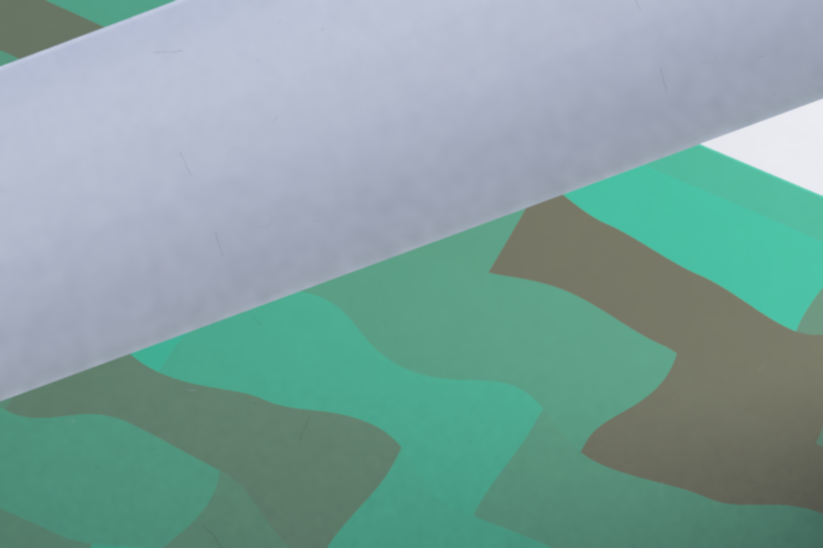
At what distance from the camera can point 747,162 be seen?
1.710 meters

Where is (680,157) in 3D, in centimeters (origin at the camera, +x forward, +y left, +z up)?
(100.9, -9.1, 4.0)

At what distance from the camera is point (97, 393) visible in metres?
0.971

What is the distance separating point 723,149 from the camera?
1715 mm

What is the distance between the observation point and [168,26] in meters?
0.575

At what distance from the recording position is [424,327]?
98.0 cm

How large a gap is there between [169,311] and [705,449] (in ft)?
1.343

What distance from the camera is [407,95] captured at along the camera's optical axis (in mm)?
559

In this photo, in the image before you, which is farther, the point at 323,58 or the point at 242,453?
the point at 242,453

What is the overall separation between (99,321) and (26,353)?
0.052ft

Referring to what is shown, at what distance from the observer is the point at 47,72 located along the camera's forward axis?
22.67 inches

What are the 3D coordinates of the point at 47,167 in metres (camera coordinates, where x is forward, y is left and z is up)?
(0.563, 0.069, 0.020)

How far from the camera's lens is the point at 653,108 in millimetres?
565

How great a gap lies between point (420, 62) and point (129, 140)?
0.057 meters

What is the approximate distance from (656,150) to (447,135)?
1.76 inches

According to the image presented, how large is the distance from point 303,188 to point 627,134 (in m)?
0.063

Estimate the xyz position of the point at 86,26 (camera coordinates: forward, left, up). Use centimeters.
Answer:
(103.8, 11.4, 8.7)

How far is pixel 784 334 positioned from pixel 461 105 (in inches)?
17.15

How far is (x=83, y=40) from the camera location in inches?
23.01

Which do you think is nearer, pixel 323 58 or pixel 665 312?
pixel 323 58

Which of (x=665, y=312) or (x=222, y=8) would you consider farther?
(x=665, y=312)
